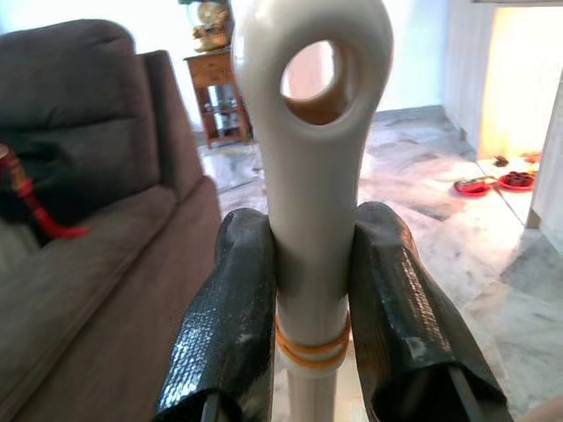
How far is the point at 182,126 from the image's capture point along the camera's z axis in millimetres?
983

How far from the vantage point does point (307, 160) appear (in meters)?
0.068

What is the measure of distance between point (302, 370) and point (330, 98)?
82 mm

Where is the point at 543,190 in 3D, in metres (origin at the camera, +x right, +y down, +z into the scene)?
(0.904, -0.066, 1.260)

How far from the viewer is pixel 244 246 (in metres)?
0.075

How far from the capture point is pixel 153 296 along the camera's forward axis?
80.8 centimetres

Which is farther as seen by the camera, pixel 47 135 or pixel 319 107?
pixel 47 135

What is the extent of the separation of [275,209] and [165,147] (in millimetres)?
920

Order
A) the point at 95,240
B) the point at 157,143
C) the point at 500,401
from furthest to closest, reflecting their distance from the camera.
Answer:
1. the point at 157,143
2. the point at 95,240
3. the point at 500,401

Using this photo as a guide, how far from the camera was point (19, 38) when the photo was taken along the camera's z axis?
2.671ft

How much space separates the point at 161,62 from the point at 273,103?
1.001 metres

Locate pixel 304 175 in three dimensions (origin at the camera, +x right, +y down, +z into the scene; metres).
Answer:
(0.004, -0.007, 0.070)

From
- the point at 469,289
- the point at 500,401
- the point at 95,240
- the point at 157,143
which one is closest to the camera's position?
the point at 500,401

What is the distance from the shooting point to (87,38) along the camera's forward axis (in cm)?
79.6

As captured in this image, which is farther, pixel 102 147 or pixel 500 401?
pixel 102 147

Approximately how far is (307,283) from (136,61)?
3.020ft

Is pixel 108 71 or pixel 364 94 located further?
pixel 108 71

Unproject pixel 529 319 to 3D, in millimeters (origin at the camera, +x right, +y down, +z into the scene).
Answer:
(685, 310, 1009)

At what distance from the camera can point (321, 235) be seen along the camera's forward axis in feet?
0.260

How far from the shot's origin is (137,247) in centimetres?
77.1

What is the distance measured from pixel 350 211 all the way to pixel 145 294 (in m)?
0.798

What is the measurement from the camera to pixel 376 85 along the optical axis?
65 millimetres

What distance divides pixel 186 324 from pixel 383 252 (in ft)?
0.130
